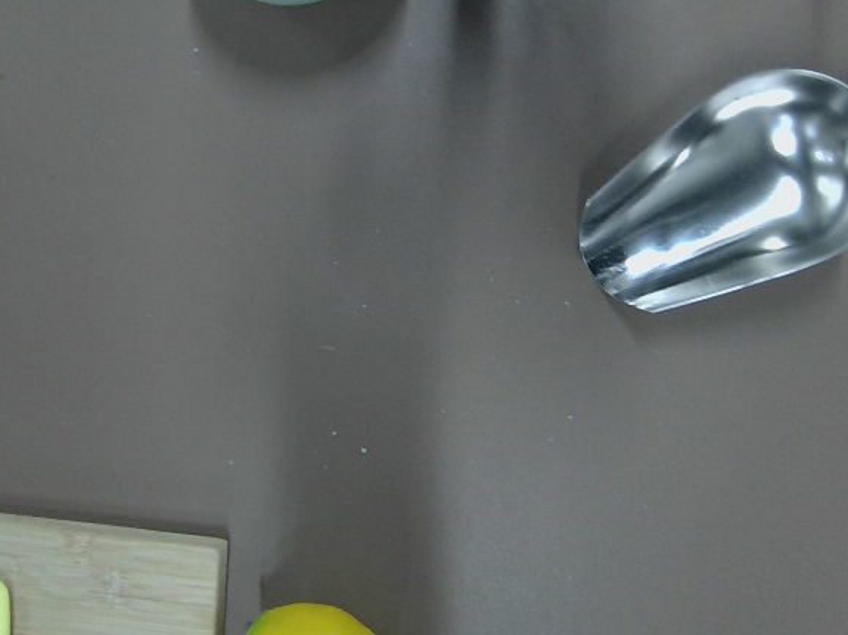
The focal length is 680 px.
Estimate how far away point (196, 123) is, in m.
0.419
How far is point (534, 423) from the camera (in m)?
0.383
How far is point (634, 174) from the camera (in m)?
0.363
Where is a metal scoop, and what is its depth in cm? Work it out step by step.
Location: (732, 204)
Endpoints: (695, 109), (749, 284)
Apparent size = sqrt((749 - 695)^2 + (284 - 109)^2) = 183 px
True size ≈ 9.4 cm
Depth = focal length * true size / apparent size = 680 * 9.4 / 183 = 34.9 cm
